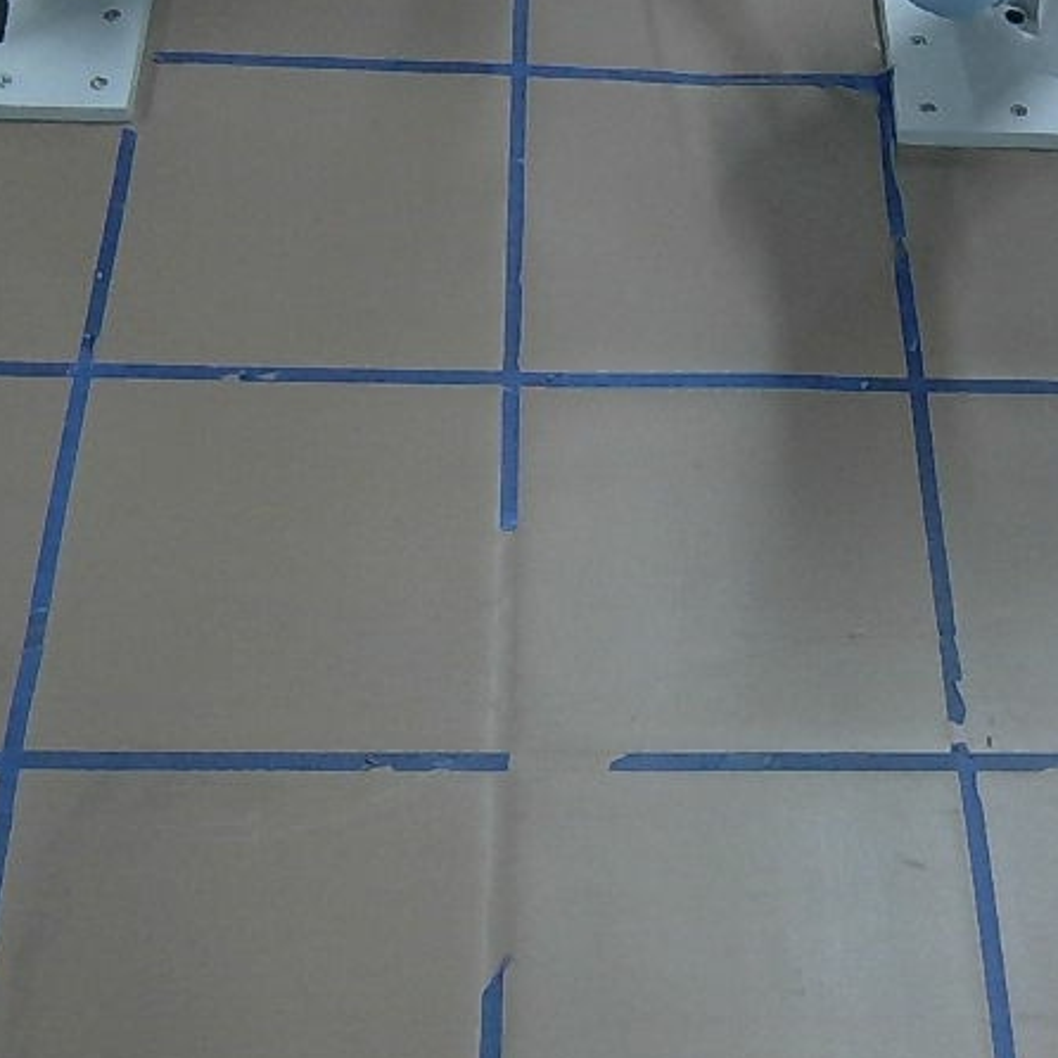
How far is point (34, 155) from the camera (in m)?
1.039
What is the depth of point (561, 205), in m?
1.033
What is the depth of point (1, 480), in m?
0.917
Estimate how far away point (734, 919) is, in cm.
81.8
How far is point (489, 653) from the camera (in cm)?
88.1
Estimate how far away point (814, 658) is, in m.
0.890
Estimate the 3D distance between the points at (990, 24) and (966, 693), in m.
0.476
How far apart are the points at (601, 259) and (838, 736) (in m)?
0.338
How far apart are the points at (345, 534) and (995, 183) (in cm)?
47.5
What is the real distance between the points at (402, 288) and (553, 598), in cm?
22.9
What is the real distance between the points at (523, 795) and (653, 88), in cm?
49.8
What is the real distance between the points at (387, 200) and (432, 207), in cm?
2.9
